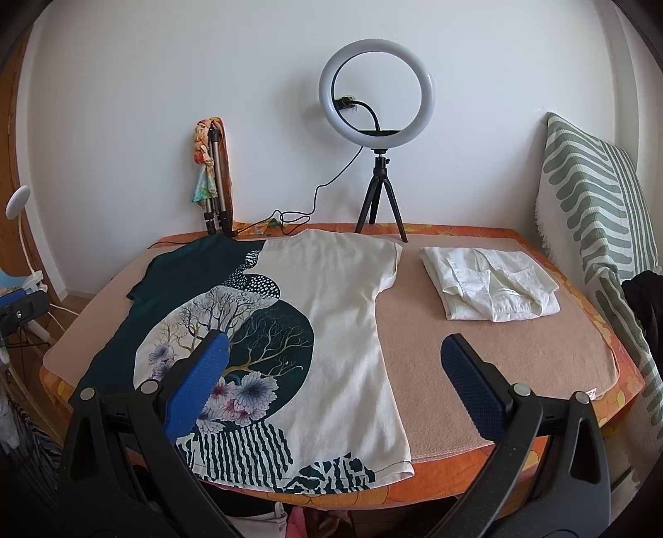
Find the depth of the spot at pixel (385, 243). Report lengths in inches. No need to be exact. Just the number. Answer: 22
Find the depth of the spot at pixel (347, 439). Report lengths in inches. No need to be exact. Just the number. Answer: 8
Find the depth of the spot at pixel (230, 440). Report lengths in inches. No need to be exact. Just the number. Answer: 8
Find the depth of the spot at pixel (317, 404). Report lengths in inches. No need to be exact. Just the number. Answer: 10
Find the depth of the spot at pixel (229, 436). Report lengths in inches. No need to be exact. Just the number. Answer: 8
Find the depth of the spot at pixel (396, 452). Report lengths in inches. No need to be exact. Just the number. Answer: 7
